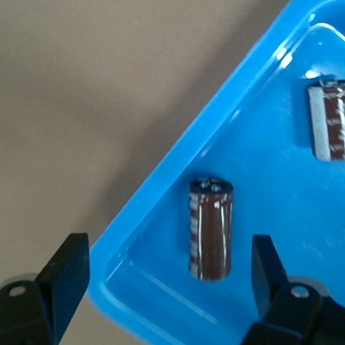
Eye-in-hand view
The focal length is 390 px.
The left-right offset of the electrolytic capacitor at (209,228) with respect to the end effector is 2.0 centimetres to the right.
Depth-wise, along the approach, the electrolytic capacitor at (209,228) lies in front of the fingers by 7.8 centimetres.
